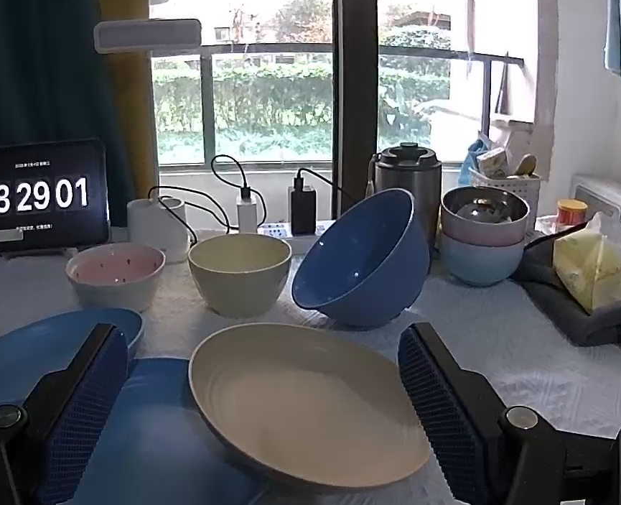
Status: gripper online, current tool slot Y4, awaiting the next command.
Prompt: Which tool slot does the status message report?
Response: The status message reports tool slot Y4.

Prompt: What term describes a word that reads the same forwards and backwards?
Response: Such a word is called a palindrome.

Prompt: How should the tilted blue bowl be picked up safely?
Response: It should be grasped gently by its rim and lifted slowly so that it does not knock the items beside it.

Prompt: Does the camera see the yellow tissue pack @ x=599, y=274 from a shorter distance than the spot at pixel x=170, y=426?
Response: no

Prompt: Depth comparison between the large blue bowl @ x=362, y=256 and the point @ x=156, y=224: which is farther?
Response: The more distant is the point @ x=156, y=224.

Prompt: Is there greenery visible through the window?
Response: Yes, green foliage can be seen outside the window.

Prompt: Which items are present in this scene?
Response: Bowls, plates, a digital clock, a metal flask, chargers with cables, a basket and a yellow soft pack.

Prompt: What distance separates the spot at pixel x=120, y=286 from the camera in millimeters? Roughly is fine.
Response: 423 millimeters or so.

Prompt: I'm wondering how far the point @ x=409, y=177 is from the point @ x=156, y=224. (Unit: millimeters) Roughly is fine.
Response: approx 365 millimeters

